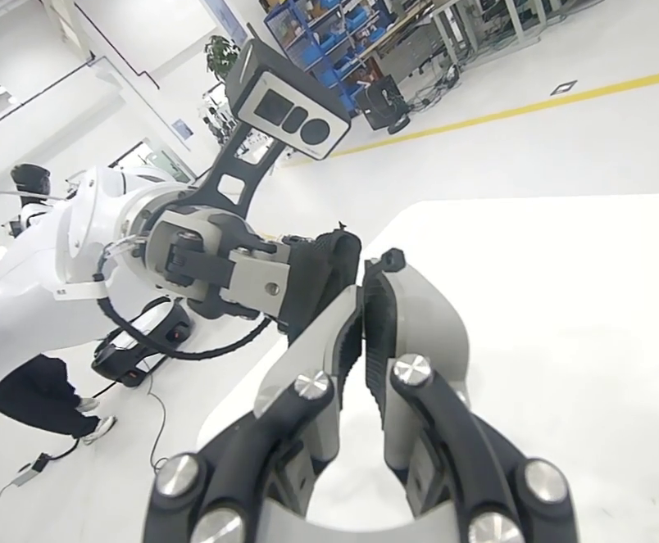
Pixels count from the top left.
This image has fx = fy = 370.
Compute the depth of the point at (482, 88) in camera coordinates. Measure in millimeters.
Depth: 3058 mm.
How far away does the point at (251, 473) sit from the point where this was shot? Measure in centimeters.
6.7 cm.
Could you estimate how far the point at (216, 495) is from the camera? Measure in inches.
Estimated at 2.5 in.
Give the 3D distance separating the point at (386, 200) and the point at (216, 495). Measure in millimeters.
Straight line: 2650 mm.
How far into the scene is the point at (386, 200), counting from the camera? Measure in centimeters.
261.8 cm or so.
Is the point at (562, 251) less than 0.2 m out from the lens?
no
